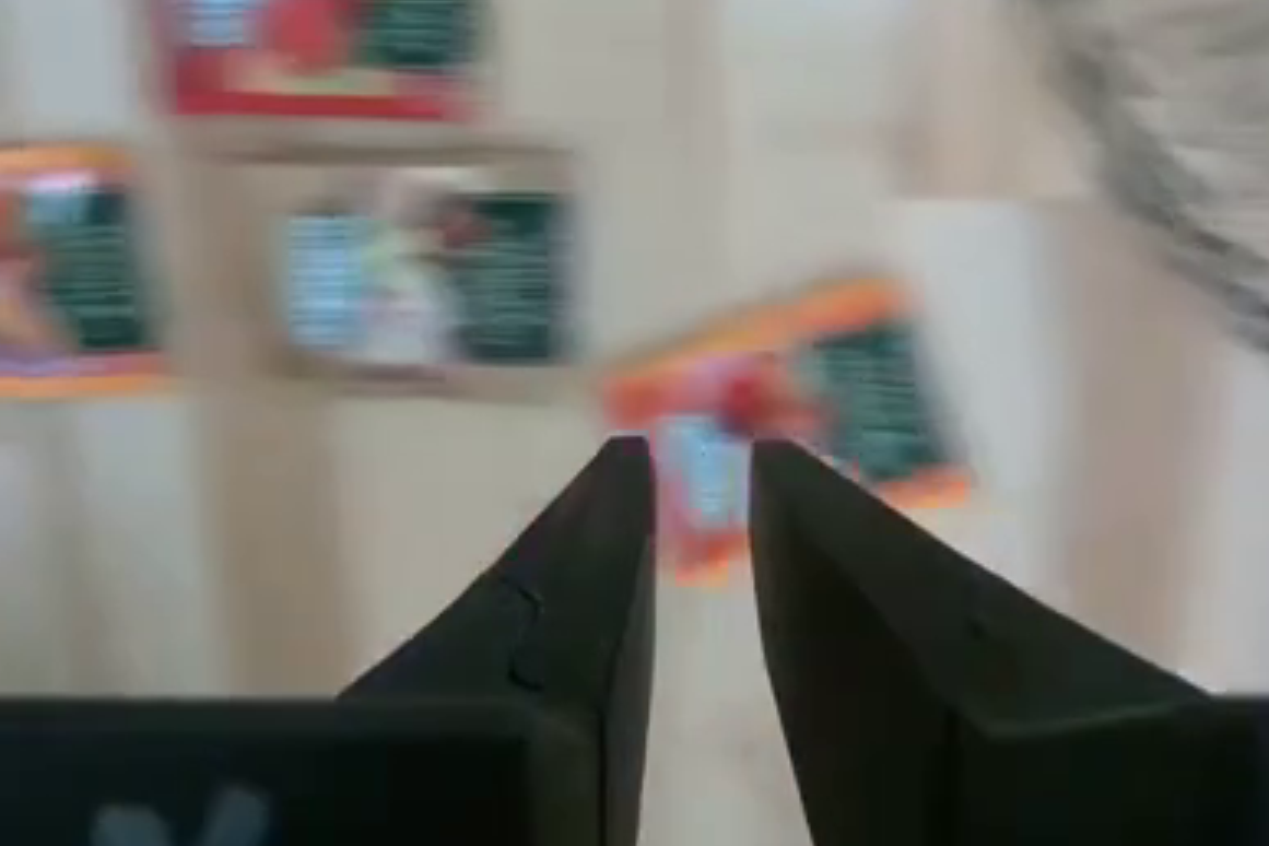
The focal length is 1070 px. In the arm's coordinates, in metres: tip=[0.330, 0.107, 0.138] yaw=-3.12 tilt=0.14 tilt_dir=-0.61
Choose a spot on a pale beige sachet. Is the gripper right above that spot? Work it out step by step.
Pale beige sachet: at (427, 277)
Spot straight below the gripper: (714, 197)
Offset right in the picture ≈ -0.069 m
Offset up in the picture ≈ -0.021 m
Picture right, in the arm's axes = (cos(yaw), sin(yaw)) = (cos(-3.12), sin(-3.12)) = (-1.000, -0.022)
Picture up, in the arm's axes = (-sin(yaw), cos(yaw)) = (0.022, -1.000)
Move = offset right · picture right + offset up · picture up = -0.069 · (-1.000, -0.022) + (-0.021) · (0.022, -1.000) = (0.069, 0.023) m
New position = tip + move = (0.330, 0.107) + (0.069, 0.023) = (0.399, 0.130) m
Distance to move = √(0.069² + 0.023²) = 0.073 m
Lined up (within 0.02 m)? 0.073 ≥ 0.02, so no
